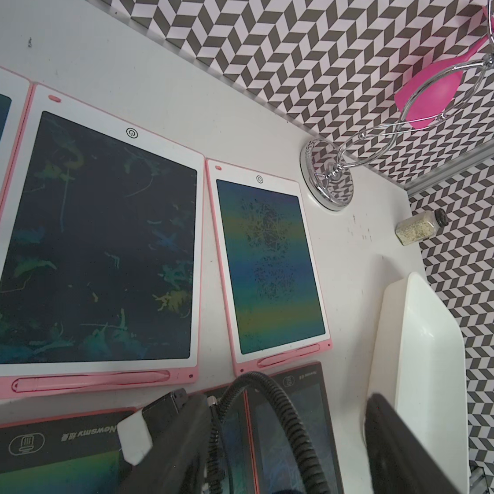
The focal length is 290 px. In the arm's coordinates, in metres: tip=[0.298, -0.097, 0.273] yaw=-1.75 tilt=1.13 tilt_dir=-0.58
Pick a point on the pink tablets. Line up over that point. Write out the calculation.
Pink tablets: at (101, 240)
Going straight down, the gripper lands at: (88, 420)
Gap right in the picture ≈ -0.031 m, ignoring height (the point only appears right of the landing spot because of the viewpoint)
Gap up in the picture ≈ 0.156 m
Picture right, in the arm's axes = (cos(yaw), sin(yaw)) = (cos(-1.75), sin(-1.75)) = (-0.178, -0.984)
Picture up, in the arm's axes = (-sin(yaw), cos(yaw)) = (0.984, -0.178)
Move = gap right × picture right + gap up × picture up = -0.031 × (-0.178, -0.984) + 0.156 × (0.984, -0.178) = (0.159, 0.003) m
Target = tip + move = (0.298, -0.097) + (0.159, 0.003) = (0.457, -0.094) m
Distance to move = √(0.159² + 0.003²) = 0.159 m
Lined up already (within 0.02 m)? 0.159 ≥ 0.02, so no
